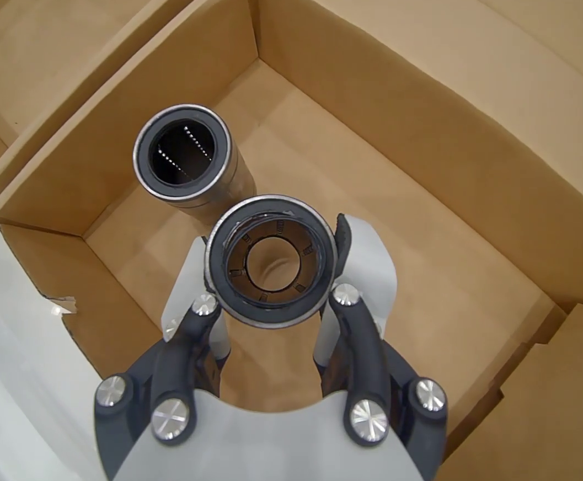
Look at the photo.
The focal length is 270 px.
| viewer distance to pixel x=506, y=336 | 0.172 m |
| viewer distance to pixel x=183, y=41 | 0.157 m |
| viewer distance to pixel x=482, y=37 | 0.183 m |
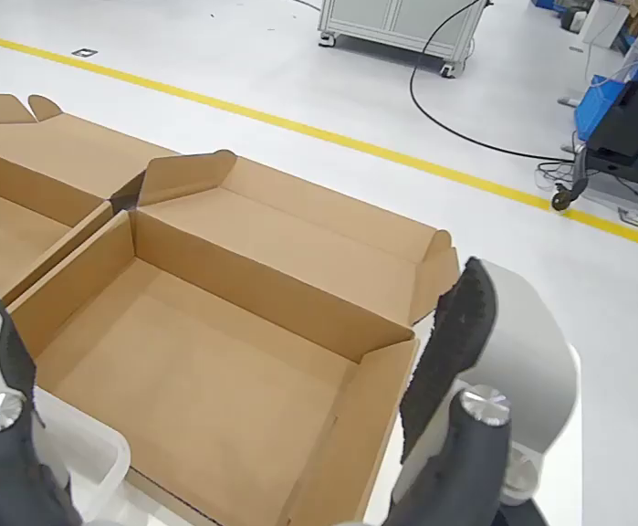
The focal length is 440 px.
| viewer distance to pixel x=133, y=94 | 2.026 m |
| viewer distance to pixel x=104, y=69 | 2.182 m |
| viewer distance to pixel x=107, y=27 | 2.673 m |
